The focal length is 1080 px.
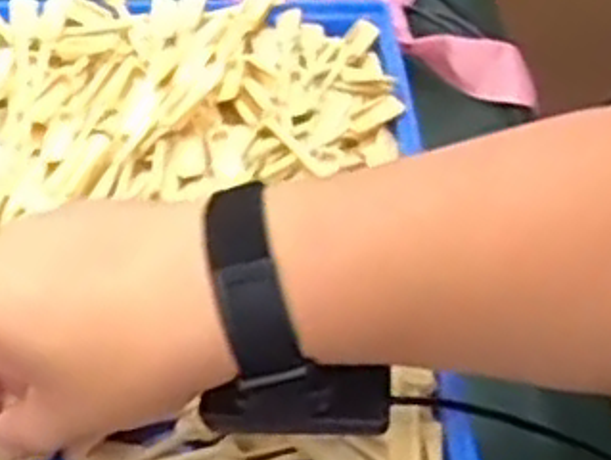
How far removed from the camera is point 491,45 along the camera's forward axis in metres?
0.599

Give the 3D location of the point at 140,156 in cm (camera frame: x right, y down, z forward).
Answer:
(-7.9, -3.5, 51.5)

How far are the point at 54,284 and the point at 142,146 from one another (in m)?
0.176

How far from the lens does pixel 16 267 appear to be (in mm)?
352

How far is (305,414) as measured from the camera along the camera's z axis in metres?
0.386

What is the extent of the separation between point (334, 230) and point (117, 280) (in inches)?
2.82

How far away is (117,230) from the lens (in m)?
0.355

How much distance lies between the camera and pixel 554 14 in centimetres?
110.4

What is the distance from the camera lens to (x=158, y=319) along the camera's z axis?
0.346 metres

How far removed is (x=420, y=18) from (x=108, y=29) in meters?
0.179

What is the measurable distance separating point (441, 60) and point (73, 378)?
1.066 feet

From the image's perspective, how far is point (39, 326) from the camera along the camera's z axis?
351 mm

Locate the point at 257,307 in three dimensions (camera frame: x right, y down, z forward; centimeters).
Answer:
(-1.5, 2.5, 34.3)

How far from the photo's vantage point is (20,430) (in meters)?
0.387

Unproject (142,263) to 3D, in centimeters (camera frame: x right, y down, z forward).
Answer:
(-5.3, 1.1, 34.5)

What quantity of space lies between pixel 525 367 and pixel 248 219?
4.25 inches

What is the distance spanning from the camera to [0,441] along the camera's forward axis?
397 millimetres

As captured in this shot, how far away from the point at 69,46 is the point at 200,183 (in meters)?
0.118
